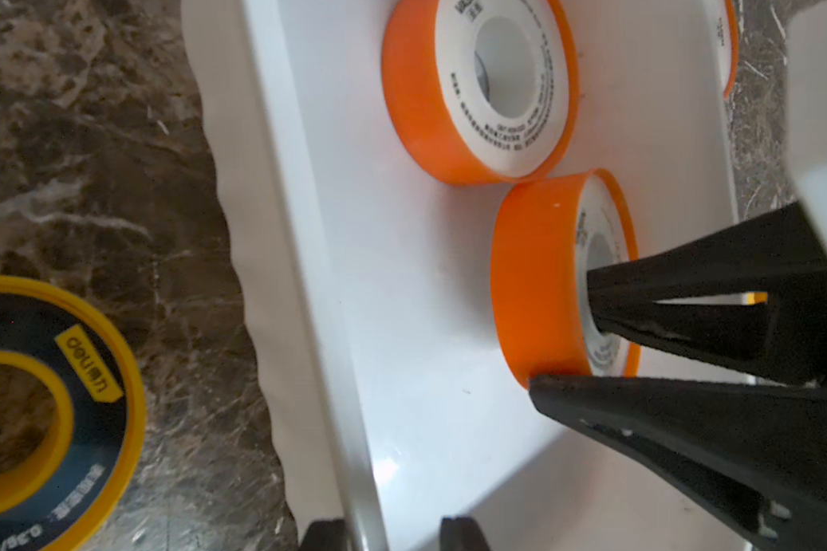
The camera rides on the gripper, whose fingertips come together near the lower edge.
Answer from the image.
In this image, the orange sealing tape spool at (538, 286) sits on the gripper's right.
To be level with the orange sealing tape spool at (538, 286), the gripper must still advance 7.2 cm.
